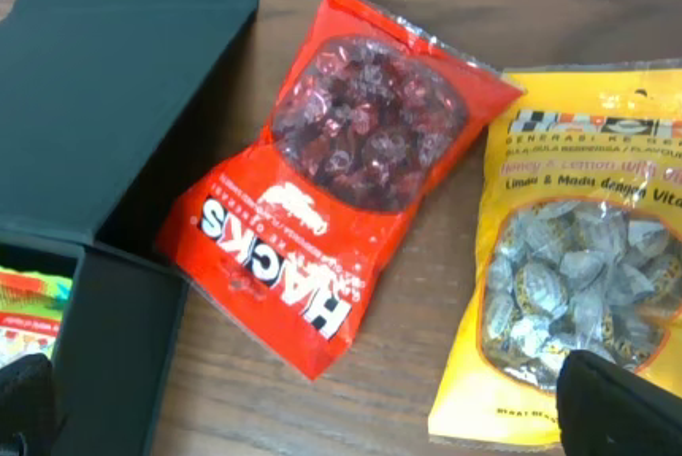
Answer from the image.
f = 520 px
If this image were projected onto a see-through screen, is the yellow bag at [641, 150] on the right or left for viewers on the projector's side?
right

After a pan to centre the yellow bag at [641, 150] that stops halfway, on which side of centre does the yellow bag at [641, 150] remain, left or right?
right

